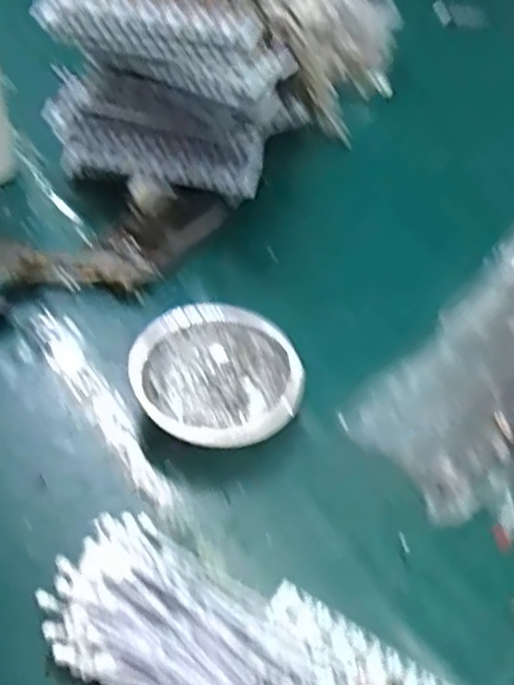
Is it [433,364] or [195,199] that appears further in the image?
[195,199]

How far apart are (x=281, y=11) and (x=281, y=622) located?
574 mm

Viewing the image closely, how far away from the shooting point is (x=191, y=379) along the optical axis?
586 mm

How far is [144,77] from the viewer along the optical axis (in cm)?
67.8

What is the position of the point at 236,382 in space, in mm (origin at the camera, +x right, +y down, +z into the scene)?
(-18, 34, 590)

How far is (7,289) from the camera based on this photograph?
0.639 m

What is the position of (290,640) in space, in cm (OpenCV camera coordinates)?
(2.0, 18.4, 43.2)

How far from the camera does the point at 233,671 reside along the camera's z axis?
408mm

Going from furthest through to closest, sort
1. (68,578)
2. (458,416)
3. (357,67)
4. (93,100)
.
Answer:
(357,67) > (93,100) > (458,416) > (68,578)

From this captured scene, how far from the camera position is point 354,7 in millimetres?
869

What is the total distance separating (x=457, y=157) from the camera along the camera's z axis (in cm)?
123.0

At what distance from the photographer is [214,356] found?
0.606 meters

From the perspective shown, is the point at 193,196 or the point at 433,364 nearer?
the point at 433,364

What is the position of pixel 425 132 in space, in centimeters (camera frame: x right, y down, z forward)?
(27.6, -34.6, 120.8)

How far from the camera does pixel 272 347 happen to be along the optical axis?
592mm

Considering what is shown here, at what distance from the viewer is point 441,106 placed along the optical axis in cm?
118.5

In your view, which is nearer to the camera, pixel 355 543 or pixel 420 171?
pixel 355 543

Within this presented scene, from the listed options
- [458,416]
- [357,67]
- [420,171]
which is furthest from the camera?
[420,171]

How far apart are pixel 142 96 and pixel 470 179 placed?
0.744 metres

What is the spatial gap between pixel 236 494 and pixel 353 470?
0.091 metres

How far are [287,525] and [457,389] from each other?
0.587ft

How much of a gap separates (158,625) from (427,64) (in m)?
0.989

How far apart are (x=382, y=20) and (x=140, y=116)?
1.214 ft
